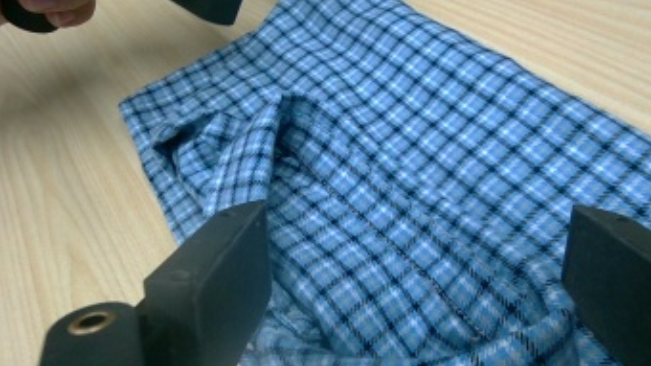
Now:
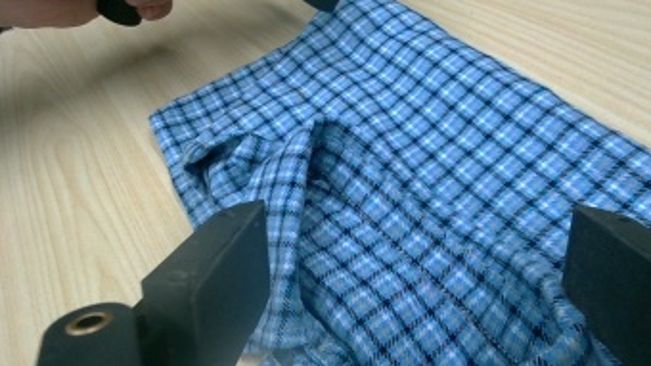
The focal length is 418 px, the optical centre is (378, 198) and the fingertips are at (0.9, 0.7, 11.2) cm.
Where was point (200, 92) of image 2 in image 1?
[170, 79]
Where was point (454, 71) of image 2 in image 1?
[419, 46]
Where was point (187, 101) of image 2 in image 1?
[157, 87]
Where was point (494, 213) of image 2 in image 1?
[458, 181]
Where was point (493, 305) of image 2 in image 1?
[460, 277]
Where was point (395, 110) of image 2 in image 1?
[361, 86]
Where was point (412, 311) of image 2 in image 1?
[376, 279]
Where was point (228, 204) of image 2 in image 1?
[197, 181]
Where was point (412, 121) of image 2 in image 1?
[378, 97]
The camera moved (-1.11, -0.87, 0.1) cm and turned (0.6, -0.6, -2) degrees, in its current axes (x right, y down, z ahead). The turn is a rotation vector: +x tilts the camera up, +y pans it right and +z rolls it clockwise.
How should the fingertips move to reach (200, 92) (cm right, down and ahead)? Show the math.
In image 1: (170, 79)
Lens distortion: small
Without the rotation = (170, 79) rotated by (-0.6, 0.6, 2) degrees = (180, 77)
Disparity in x = 180 - 200 = -20 px
Pixels from centre = 180 - 378 = -198 px
Depth = (focal length * move right - pixels from centre * move ahead) / disparity = (418 * (-1.11) - (-198) * 0.1) / (-20) = (-463.98 - (-19.8)) / (-20) = -444.18 / (-20) = 22.2 cm
Right of the camera = (x - centre x) * depth / focal length = (200 - 378) * 22.2 / 418 = -9.5 cm
Down from the camera = (y - centre y) * depth / focal length = (92 - 198) * 22.2 / 418 = -5.6 cm
Offset = (right, down, depth) - fingertips = (-9.5, -5.6, 22.2) - (0.9, 0.7, 11.2) = (-10.4, -6.3, 11.0) cm
Between the fingers? no
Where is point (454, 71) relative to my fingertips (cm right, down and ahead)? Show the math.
In image 1: (419, 46)
Lens distortion: small
Without the rotation = (419, 46) rotated by (-0.6, 0.6, 2) degrees = (428, 52)
Disparity in x = 428 - 454 = -26 px
Pixels from centre = 428 - 378 = 50 px
Depth = (focal length * move right - pixels from centre * move ahead) / disparity = (418 * (-1.11) - 50 * 0.1) / (-26) = (-463.98 - 5) / (-26) = -468.98 / (-26) = 18.0 cm
Right of the camera = (x - centre x) * depth / focal length = (454 - 378) * 18.0 / 418 = 3.3 cm
Down from the camera = (y - centre y) * depth / focal length = (71 - 198) * 18.0 / 418 = -5.5 cm
Offset = (right, down, depth) - fingertips = (3.3, -5.5, 18.0) - (0.9, 0.7, 11.2) = (2.4, -6.2, 6.8) cm
Between the fingers? no
